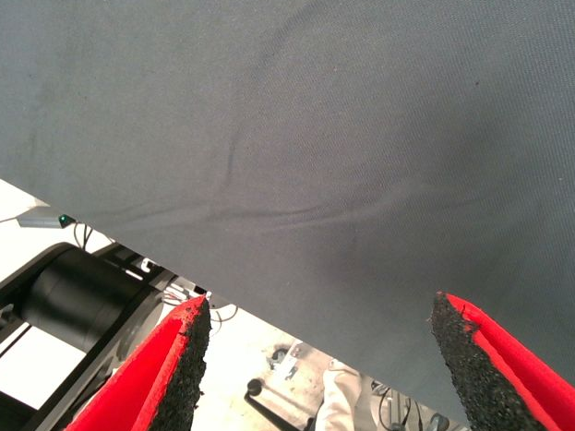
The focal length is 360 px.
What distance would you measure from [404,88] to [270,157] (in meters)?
0.072

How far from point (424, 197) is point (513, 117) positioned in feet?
0.165

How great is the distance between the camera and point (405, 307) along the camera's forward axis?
204mm

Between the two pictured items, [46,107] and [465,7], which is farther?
[46,107]

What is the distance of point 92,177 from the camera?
0.220 m

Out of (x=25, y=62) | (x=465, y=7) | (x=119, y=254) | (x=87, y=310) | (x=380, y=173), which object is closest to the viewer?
(x=465, y=7)

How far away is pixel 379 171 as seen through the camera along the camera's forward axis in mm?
175

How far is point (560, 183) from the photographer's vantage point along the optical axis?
0.156m

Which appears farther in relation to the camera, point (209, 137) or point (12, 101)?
point (12, 101)

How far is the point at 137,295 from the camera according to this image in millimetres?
506

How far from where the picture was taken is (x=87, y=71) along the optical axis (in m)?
0.191

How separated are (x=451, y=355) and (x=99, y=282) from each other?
518mm

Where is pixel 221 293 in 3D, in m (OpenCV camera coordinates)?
(-0.043, 0.051, 0.235)

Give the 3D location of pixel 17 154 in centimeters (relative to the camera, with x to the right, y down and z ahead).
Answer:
(-17.2, -3.9, 22.6)

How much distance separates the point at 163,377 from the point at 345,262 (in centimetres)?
14.6

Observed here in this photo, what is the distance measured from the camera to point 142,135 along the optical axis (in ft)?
0.653

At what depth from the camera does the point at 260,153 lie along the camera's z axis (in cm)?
18.7

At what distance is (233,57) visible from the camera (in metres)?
0.170

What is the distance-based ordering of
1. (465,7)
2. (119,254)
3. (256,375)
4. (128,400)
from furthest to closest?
(256,375) → (119,254) → (465,7) → (128,400)

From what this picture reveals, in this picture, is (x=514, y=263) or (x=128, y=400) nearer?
(x=128, y=400)

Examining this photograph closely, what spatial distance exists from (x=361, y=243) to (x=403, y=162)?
0.161 feet

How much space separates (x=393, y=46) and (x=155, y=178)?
14.5 centimetres

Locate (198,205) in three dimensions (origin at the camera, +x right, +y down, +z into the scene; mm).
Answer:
(-52, -6, 210)
